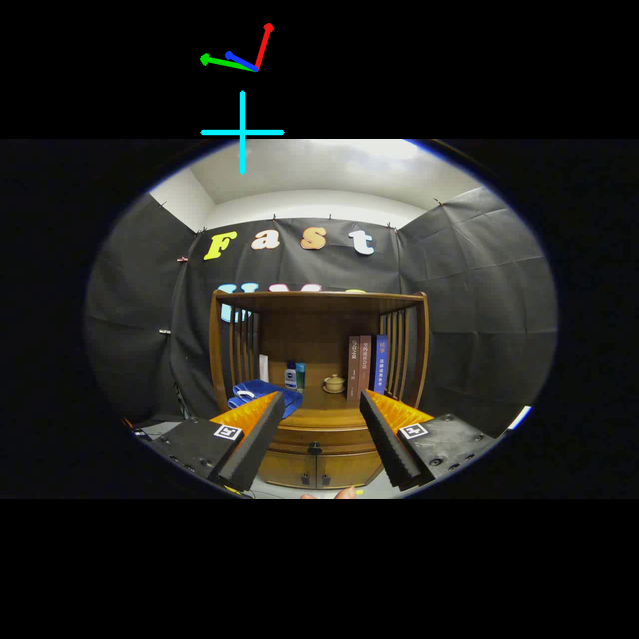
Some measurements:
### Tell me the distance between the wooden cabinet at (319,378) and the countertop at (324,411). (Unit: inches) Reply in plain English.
It's about 9.5 in.

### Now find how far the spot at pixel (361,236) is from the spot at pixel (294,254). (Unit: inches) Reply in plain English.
That's roughly 23.3 in.

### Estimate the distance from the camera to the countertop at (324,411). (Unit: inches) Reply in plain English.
Somewhere near 17.2 in.

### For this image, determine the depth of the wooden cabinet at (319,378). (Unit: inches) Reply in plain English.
Somewhere near 26.6 in.

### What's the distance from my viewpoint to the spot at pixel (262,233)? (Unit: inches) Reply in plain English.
The spot at pixel (262,233) sits about 42.2 in away.

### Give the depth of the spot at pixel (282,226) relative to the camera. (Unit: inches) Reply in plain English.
43.2 in from the camera.

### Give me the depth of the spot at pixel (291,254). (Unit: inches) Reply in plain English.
Its depth is about 42.9 in.

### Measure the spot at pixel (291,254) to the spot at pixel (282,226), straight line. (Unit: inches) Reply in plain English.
Somewhere around 14.0 in.

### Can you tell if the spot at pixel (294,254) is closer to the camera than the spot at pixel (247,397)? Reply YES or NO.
NO

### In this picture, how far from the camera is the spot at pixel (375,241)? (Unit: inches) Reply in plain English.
I'd estimate 46.3 in.

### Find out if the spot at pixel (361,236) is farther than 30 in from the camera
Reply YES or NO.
YES

